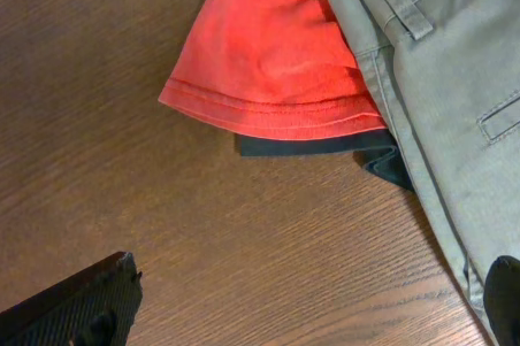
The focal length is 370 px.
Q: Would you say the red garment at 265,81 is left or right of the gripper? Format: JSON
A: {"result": "left"}
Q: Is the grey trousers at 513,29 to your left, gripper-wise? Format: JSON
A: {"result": false}
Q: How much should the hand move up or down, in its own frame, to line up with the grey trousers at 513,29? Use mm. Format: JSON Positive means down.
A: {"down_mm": -44}
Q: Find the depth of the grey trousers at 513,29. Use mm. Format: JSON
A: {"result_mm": 185}
